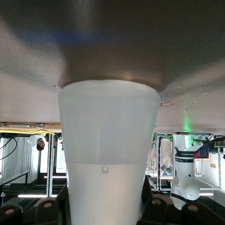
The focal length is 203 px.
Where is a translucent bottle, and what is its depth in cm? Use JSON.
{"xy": [108, 156], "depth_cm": 11.1}
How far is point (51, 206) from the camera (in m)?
0.111
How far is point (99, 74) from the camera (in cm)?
10.6
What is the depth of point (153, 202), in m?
0.115
